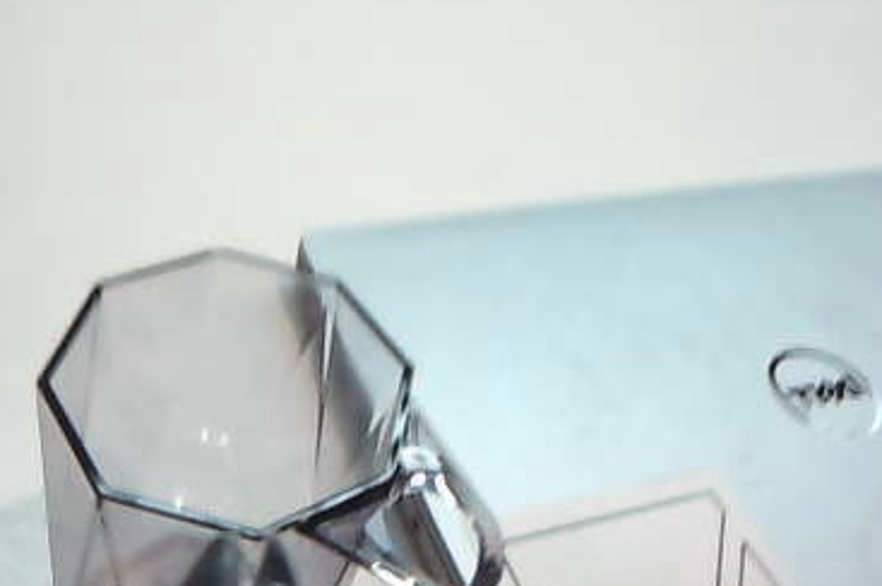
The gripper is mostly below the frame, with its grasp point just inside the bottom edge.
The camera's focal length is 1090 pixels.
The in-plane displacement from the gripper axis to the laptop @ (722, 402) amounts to 133 mm right and 181 mm down.
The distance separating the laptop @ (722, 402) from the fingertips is 315 mm.
